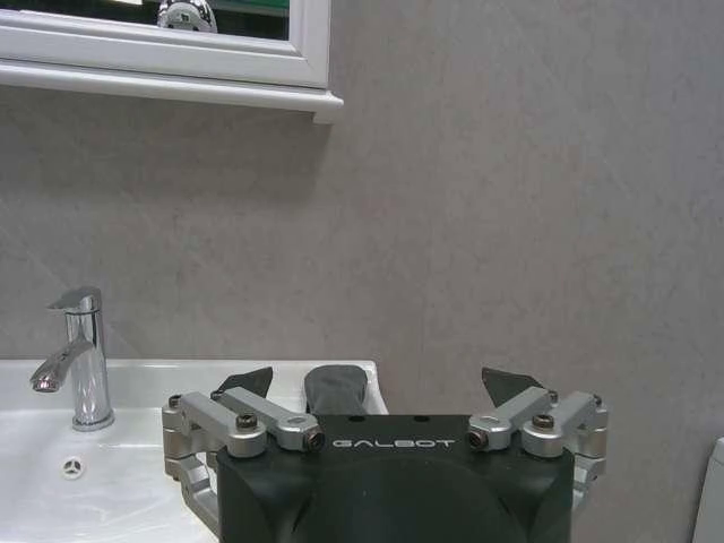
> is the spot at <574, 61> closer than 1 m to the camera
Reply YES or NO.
YES.
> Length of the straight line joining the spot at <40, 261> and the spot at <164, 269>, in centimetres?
Approx. 16.5 cm.
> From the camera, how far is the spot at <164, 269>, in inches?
Approx. 24.9 in.
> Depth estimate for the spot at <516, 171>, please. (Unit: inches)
Approx. 27.0 in.
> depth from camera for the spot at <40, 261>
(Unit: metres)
Approx. 0.604 m.
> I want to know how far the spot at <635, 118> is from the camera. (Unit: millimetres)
Approx. 699 mm.
